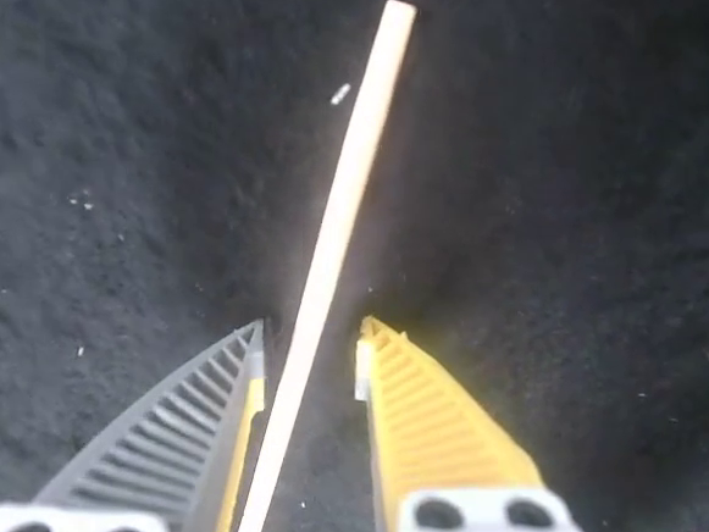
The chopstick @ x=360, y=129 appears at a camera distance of ten centimetres.
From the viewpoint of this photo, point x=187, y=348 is twelve centimetres away.
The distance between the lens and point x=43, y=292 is eleven centimetres.
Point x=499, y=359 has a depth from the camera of thirteen centimetres.
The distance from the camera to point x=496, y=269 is twelve centimetres.
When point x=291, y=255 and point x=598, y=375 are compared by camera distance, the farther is point x=598, y=375.
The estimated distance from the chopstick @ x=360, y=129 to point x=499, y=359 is six centimetres.
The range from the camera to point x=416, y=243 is eleven centimetres.
